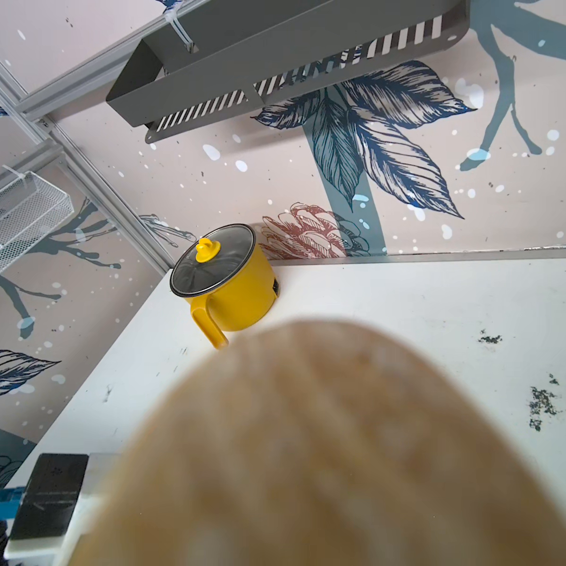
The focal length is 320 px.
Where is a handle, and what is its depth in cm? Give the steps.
Position in the image: (203, 321)
Edge pixels: (196, 297), (219, 348)
Span in pixels = sqrt((219 - 196)^2 + (348 - 297)^2) = 56 px
True span ≈ 9.4 cm
Distance from the camera = focal length * true span / span in pixels = 320 * 9.4 / 56 = 53.7 cm
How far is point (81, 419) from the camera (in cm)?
61.2
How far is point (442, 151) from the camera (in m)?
0.467
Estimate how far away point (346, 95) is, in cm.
45.6
